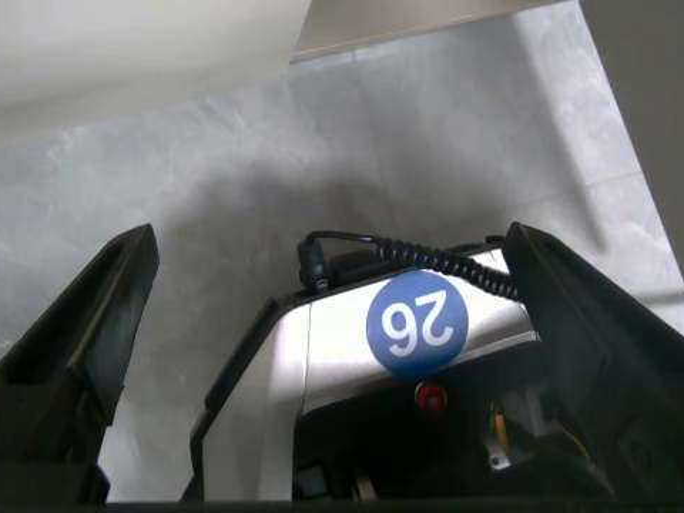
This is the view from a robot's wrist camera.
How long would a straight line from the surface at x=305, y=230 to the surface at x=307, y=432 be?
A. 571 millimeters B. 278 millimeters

B.

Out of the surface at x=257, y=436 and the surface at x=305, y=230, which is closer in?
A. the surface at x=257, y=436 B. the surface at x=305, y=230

A.

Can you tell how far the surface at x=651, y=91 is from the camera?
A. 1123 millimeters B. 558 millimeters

B.

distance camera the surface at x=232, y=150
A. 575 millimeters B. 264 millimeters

A.

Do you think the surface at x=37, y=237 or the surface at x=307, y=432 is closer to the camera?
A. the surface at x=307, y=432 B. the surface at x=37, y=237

A.

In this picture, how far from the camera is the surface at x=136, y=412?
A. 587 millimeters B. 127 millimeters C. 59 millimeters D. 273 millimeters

A.

